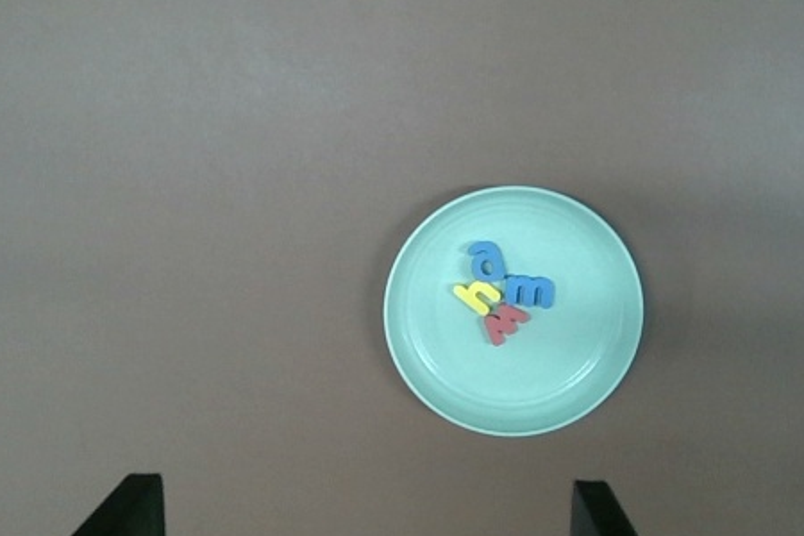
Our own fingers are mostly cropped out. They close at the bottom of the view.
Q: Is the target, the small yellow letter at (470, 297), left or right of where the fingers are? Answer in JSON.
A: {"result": "right"}
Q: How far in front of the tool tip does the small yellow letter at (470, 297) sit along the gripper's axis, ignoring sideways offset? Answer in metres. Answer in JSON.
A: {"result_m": 0.391}
